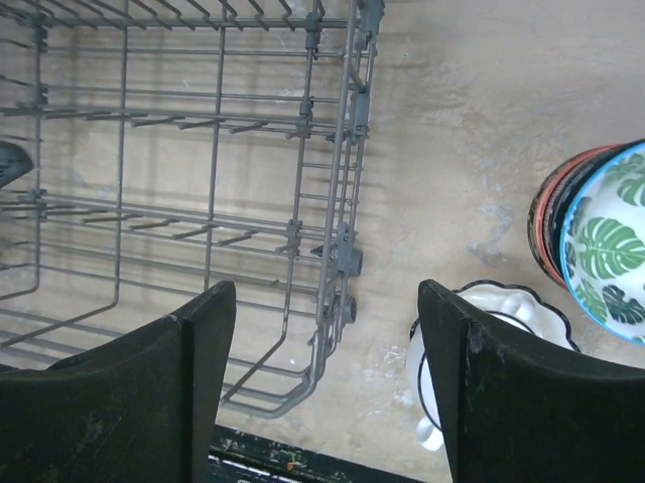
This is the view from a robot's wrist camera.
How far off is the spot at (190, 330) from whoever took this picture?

Approximately 102 mm.

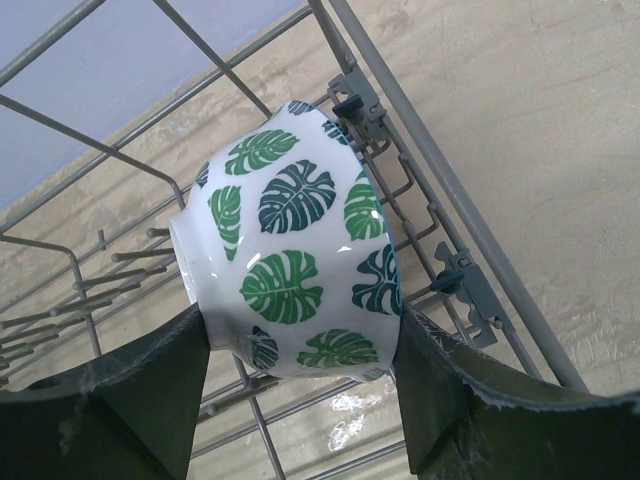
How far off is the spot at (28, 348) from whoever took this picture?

Approximately 361 mm.

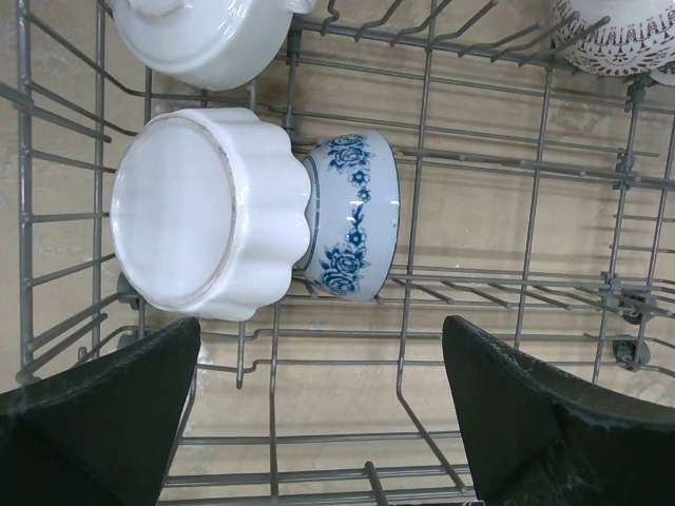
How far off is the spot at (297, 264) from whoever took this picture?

Approximately 262 mm.

